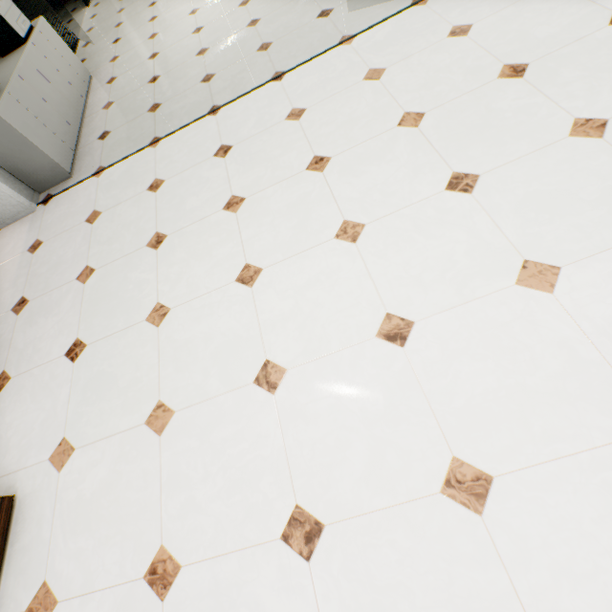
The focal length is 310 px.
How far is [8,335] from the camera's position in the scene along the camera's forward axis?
2709 mm

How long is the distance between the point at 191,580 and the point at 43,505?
114 centimetres

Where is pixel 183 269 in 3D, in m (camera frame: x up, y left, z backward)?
(0.29, 0.95, -2.37)

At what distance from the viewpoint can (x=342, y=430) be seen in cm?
152

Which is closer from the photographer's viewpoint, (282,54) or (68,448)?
(68,448)

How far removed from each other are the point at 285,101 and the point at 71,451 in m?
3.31

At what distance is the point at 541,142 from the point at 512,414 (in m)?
1.66

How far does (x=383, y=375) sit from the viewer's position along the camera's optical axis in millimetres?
1571

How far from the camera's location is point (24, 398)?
91.0 inches

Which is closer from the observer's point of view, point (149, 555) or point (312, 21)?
point (149, 555)

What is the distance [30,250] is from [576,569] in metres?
4.67

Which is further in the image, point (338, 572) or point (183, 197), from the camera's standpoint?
point (183, 197)

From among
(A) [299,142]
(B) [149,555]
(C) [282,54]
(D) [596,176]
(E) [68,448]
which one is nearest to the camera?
(B) [149,555]

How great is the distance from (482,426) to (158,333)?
2.03 metres

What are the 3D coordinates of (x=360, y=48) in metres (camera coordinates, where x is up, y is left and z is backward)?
(2.45, -0.51, -2.91)

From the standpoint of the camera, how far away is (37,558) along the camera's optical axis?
1732mm

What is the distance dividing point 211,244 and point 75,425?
1.55 meters

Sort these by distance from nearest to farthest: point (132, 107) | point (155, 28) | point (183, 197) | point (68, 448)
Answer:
point (68, 448), point (183, 197), point (132, 107), point (155, 28)

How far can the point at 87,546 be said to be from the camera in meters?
1.67

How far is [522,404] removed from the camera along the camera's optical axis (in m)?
1.34

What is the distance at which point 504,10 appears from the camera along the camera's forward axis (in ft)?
8.16

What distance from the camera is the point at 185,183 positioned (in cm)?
286

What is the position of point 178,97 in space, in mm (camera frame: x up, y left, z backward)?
(2506, 1531, -3670)
